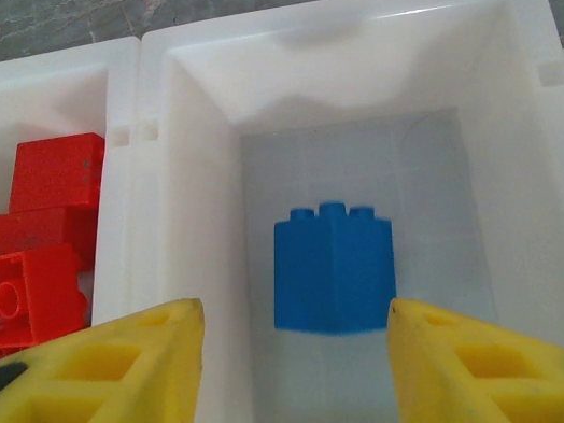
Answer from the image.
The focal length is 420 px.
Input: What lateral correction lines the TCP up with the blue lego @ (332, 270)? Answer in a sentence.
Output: I need to move sideways to line up with the blue lego @ (332, 270), and the move is 1.2 centimeters to the right.
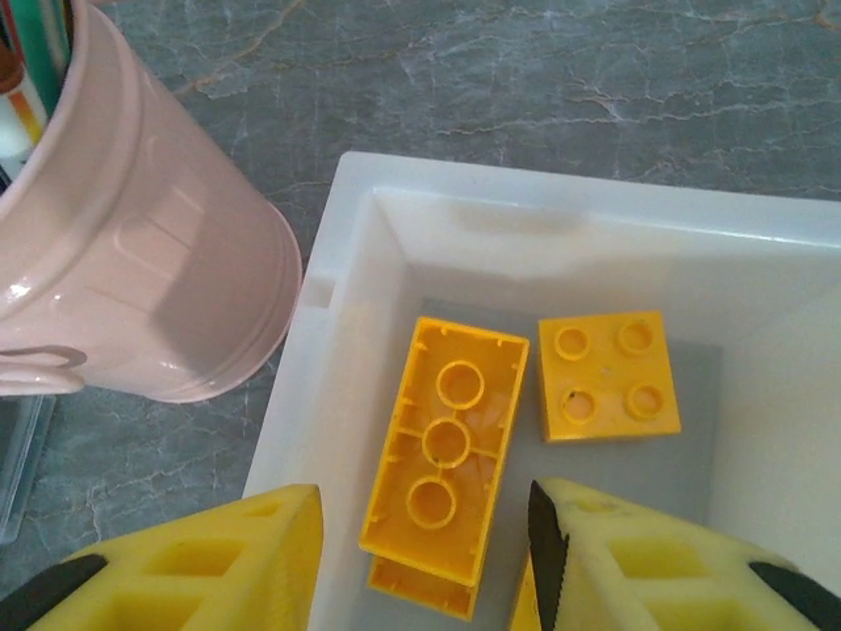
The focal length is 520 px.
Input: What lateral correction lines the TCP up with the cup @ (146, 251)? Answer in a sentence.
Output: I need to move sideways to line up with the cup @ (146, 251), and the move is 6.5 centimeters to the left.
